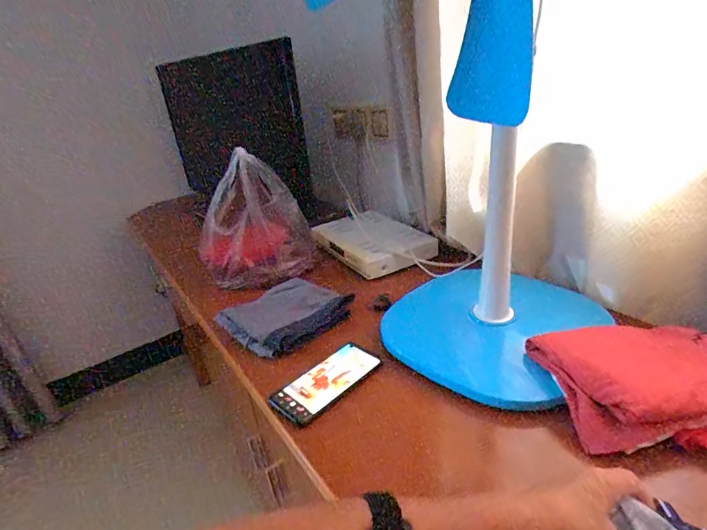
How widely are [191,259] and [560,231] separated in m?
0.712

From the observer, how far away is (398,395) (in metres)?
0.556

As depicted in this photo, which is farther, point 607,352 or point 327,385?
point 327,385

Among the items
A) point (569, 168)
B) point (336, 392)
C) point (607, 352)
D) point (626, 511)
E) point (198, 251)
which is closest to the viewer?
point (626, 511)

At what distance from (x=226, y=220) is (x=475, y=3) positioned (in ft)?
1.910

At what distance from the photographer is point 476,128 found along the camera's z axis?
2.132 feet

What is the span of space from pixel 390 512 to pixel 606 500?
7.08 inches

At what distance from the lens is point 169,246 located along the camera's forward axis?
80.7 cm

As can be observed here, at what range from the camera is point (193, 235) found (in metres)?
0.814

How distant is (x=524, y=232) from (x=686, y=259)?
25.3 cm

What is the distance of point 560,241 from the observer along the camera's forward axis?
0.761m

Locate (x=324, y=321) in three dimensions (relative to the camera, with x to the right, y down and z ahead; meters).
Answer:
(-0.051, 0.098, 0.710)

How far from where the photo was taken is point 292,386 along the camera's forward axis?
57.0 cm

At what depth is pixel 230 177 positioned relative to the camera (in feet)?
2.464

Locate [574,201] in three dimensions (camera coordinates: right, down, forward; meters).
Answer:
(0.392, -0.113, 0.732)

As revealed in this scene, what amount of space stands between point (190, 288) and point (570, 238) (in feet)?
2.447

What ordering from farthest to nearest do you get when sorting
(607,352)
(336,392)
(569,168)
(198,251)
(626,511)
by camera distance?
(198,251) > (569,168) > (336,392) > (607,352) > (626,511)

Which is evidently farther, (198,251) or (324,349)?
(198,251)

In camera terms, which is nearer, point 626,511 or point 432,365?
point 626,511

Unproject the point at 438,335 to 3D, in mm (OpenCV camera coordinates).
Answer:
(136, 113, 656)

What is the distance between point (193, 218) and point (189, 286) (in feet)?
0.479

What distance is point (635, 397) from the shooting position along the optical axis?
430 mm

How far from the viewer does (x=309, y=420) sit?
1.716ft
